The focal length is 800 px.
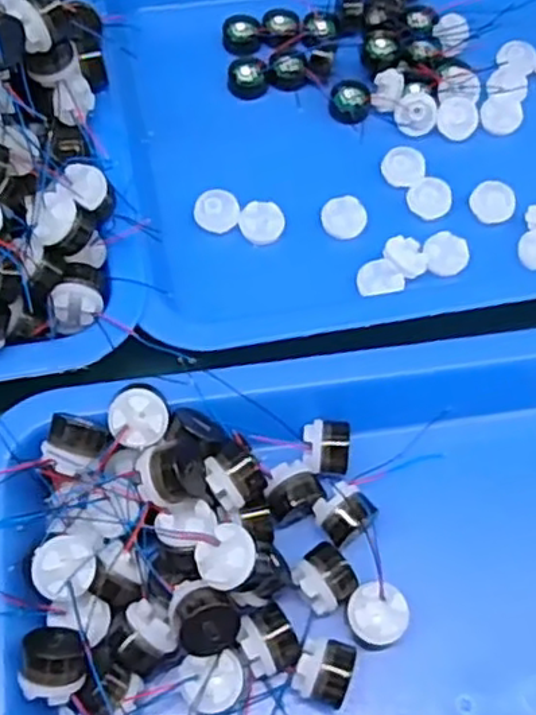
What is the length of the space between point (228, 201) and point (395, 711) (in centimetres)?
22.9

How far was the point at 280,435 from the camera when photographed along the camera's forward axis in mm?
313

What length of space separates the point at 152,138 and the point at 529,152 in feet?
0.629

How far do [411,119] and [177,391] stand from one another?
0.648 ft

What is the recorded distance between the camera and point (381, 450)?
324mm

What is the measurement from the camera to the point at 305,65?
16.62 inches

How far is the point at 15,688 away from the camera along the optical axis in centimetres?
26.0

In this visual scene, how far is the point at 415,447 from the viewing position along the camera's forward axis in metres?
0.327

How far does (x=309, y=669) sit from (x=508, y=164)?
10.48 inches

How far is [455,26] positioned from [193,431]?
0.906ft

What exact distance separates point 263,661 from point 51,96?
0.806 ft

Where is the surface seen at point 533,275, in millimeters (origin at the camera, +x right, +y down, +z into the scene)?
(124, -38, 375)

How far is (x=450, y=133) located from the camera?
1.337ft

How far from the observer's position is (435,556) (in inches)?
12.20

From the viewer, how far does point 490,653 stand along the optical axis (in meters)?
0.296

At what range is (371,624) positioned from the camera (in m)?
0.284

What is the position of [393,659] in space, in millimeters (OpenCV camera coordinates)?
(46, 110, 291)

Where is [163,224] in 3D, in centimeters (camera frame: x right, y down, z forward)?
(-4.9, -6.3, 38.0)
